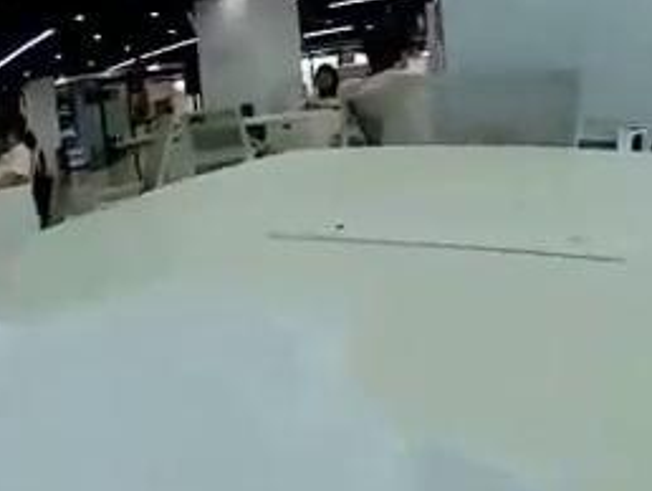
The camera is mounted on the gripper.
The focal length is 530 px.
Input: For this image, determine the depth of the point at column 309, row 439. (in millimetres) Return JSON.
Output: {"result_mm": 183}
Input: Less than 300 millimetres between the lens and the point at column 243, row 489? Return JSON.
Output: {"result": true}
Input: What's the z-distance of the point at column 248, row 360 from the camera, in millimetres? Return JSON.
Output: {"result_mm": 250}
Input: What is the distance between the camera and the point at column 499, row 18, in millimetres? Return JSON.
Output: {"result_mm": 1098}
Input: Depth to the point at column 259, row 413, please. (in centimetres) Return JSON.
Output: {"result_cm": 20.4}
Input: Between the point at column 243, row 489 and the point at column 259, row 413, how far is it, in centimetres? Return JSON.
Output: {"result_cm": 4.6}
